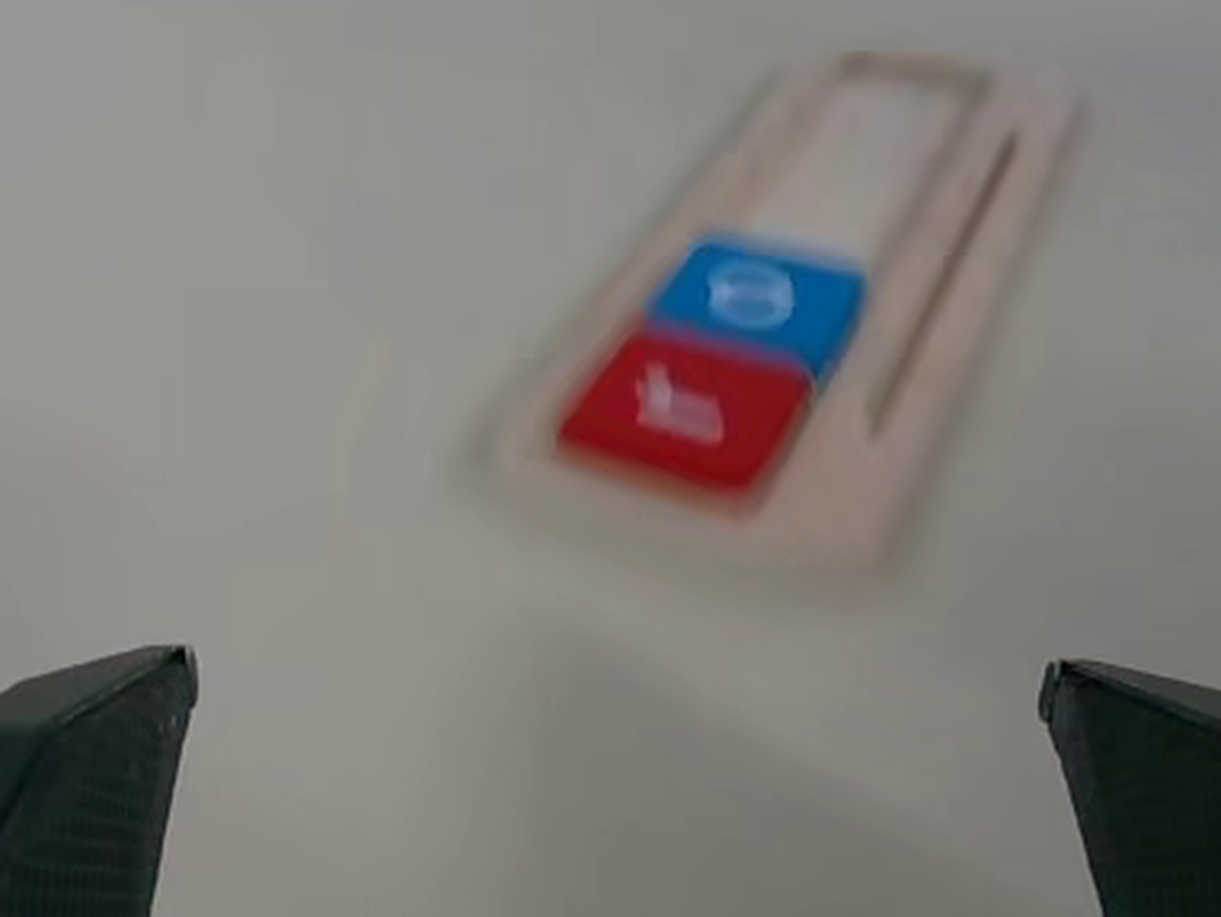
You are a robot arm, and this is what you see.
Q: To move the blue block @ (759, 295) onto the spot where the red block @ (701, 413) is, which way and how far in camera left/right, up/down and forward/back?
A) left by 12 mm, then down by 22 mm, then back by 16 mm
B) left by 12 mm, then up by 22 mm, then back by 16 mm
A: A) left by 12 mm, then down by 22 mm, then back by 16 mm
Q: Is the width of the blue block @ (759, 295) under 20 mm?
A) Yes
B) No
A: B) No
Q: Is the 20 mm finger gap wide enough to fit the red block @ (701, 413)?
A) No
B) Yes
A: A) No
